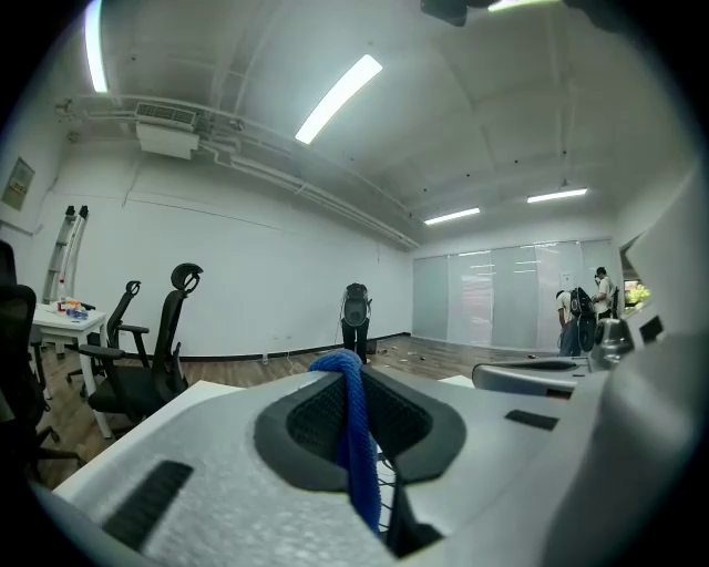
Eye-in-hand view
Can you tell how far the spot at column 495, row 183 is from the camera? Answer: roughly 2.8 meters
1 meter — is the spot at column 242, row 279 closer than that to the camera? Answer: nope
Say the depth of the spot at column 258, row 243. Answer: roughly 2.5 meters
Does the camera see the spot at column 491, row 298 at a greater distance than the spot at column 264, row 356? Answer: yep
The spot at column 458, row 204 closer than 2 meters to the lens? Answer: nope
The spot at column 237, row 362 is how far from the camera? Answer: roughly 2.1 meters
